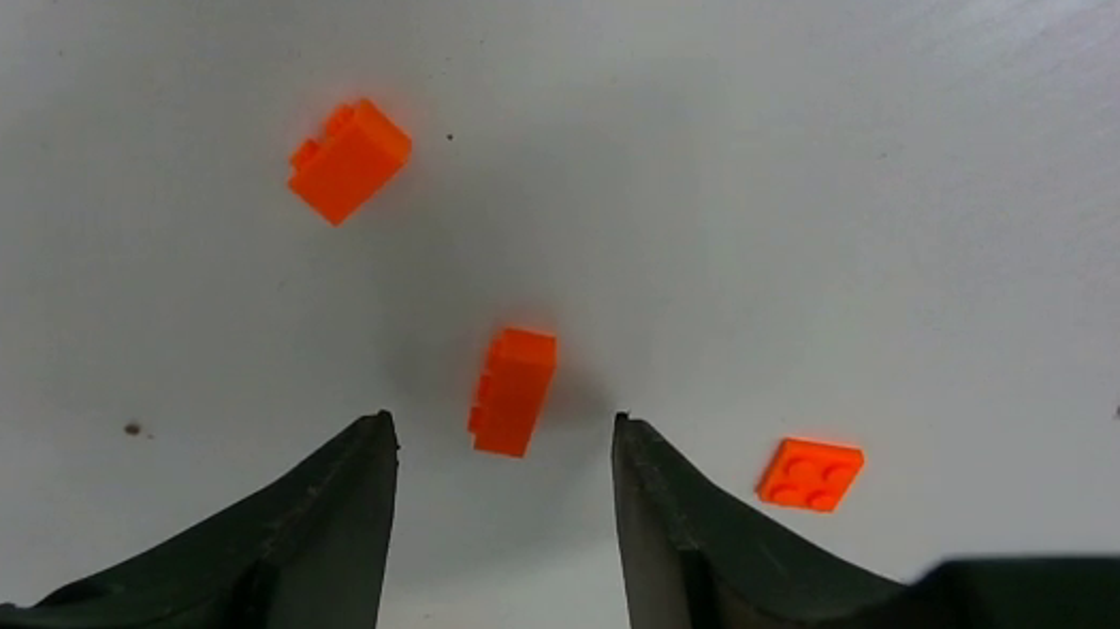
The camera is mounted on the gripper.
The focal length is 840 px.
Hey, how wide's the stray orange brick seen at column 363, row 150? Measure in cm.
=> Around 1 cm.
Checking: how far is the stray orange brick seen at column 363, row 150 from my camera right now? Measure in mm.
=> Around 118 mm.
